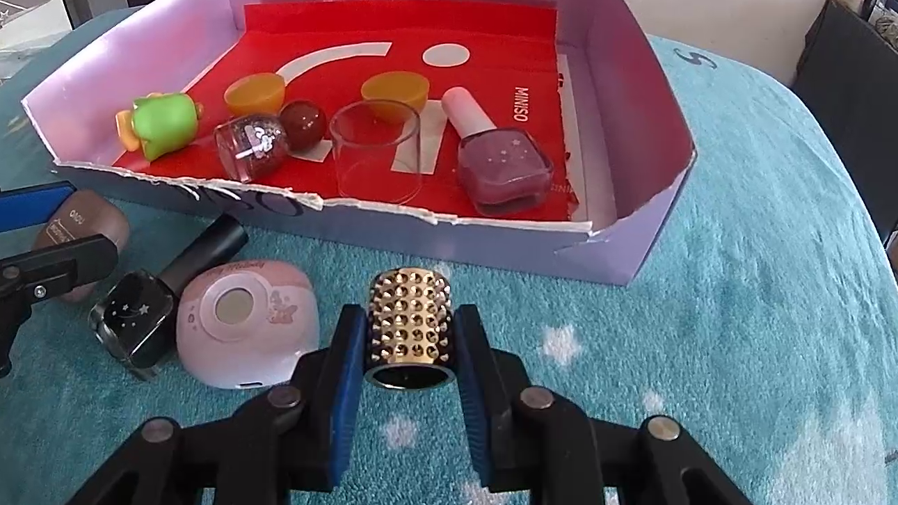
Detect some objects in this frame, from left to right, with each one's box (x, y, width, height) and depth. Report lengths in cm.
- green toy: [116, 93, 88, 69]; 19.3 cm
- pink white round device: [177, 261, 142, 127]; 12.2 cm
- orange plastic cup: [224, 72, 61, 45]; 22.8 cm
- orange plastic cup: [361, 71, 68, 51]; 22.2 cm
- pink nail polish bottle: [442, 87, 111, 129]; 16.8 cm

